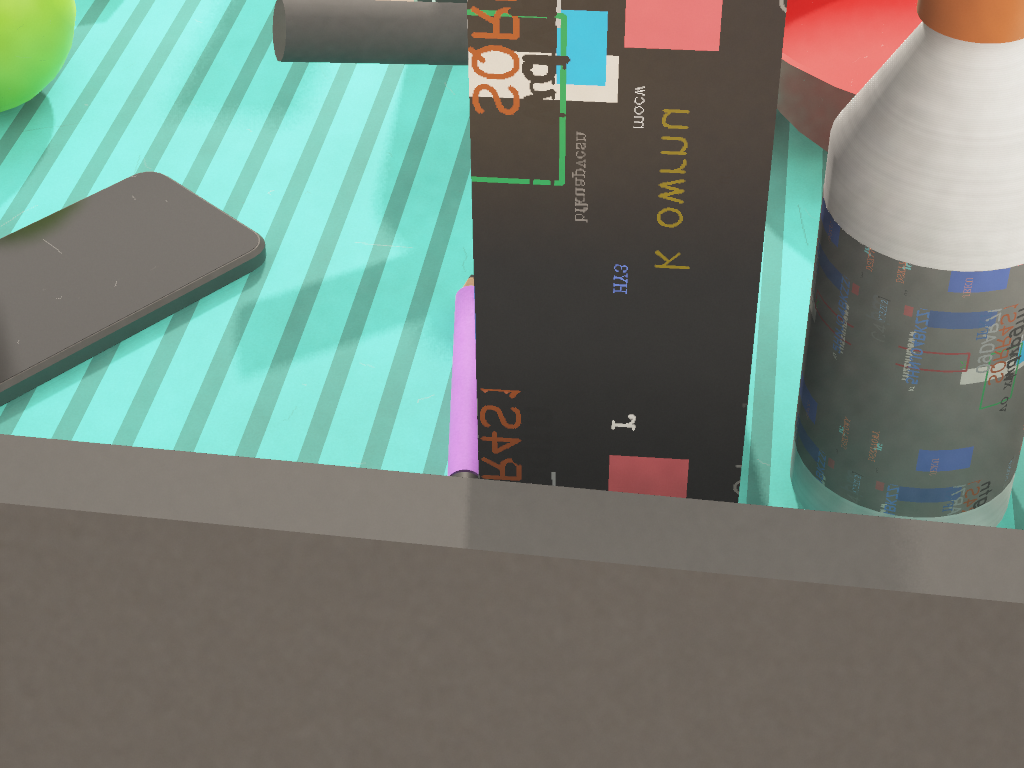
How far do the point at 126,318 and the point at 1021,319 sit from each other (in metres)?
0.284

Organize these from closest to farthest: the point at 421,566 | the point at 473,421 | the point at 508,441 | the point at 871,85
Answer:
1. the point at 421,566
2. the point at 508,441
3. the point at 871,85
4. the point at 473,421

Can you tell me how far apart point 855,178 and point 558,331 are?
0.106 m

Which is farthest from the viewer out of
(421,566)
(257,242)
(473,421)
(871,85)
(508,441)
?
(257,242)

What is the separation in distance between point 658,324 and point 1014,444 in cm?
16.1

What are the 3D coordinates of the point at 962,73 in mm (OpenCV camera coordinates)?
(108, -75, 440)

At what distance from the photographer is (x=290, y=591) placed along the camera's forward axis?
36.8 centimetres

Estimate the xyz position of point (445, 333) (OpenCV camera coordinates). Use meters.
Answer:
(-0.022, -0.017, 0.599)

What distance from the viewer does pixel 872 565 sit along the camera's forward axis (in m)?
0.349

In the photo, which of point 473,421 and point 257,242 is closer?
point 473,421

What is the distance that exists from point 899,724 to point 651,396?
8.9cm

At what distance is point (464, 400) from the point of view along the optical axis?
0.557 meters

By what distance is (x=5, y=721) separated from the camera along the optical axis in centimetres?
40.9

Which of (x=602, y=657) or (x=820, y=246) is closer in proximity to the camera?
(x=602, y=657)

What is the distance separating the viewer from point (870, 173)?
1.492ft

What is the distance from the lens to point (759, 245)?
0.376 meters

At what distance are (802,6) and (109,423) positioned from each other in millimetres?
357

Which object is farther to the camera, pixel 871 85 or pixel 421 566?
pixel 871 85

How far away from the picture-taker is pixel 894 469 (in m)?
0.500

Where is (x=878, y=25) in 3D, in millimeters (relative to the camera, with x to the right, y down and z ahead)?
(150, -146, 749)

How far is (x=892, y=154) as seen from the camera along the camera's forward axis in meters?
0.451

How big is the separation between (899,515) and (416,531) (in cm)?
19.8

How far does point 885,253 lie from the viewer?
0.461 metres
